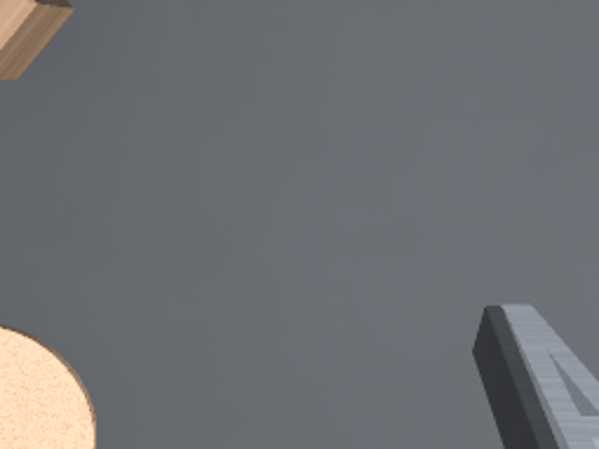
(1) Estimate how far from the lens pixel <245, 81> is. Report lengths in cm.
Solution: I'd estimate 29.0 centimeters.
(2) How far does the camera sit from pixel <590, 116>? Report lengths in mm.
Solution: That's 284 millimeters.
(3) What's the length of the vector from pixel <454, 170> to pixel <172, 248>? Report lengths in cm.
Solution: Looks like 11.9 centimeters.
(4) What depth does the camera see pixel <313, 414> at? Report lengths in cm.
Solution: Estimated at 32.1 centimeters.
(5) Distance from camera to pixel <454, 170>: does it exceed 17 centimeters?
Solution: Yes
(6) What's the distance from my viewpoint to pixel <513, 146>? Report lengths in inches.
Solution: Close to 11.4 inches.
